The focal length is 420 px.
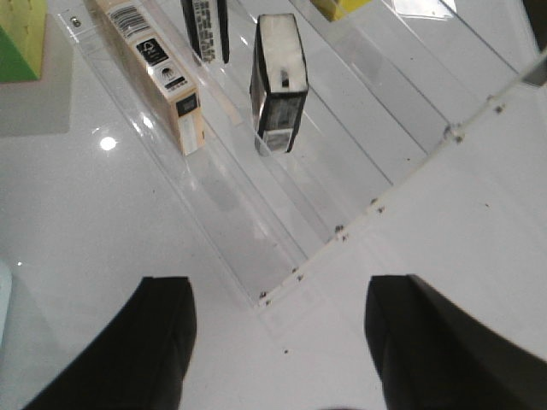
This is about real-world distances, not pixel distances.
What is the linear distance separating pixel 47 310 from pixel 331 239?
0.23 m

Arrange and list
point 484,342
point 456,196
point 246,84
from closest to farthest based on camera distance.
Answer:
1. point 484,342
2. point 456,196
3. point 246,84

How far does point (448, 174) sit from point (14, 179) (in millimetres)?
375

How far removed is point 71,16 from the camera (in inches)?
15.39

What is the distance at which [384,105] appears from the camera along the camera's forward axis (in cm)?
40.9

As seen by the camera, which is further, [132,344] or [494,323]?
[494,323]

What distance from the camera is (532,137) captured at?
40.8 cm

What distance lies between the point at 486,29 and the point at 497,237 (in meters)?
0.23

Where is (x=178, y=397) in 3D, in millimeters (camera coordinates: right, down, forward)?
(-21, 45, 94)

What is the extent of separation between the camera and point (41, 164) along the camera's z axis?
1.176 ft

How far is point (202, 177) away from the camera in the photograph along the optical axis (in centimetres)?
36.6

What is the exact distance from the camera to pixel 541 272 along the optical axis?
0.36m

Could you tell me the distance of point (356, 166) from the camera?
15.06 inches

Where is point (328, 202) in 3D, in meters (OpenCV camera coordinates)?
(0.050, 0.007, 0.367)

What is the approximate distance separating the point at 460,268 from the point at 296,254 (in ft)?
0.45

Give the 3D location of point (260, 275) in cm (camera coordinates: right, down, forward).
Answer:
(-0.9, 6.5, 33.9)

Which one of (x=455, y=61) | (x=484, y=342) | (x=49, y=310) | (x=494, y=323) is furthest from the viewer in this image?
(x=455, y=61)

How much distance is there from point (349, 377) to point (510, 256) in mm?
174

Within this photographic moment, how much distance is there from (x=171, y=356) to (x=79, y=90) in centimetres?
36.0

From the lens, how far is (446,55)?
1.436ft

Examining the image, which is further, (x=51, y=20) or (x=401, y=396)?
(x=51, y=20)

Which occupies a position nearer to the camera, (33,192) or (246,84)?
(33,192)

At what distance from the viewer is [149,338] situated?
87 millimetres
